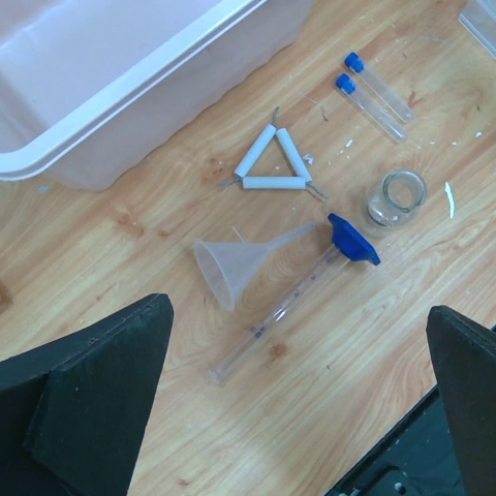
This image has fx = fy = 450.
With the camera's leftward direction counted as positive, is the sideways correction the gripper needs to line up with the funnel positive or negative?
positive
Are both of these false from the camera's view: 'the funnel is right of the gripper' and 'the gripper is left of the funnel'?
yes
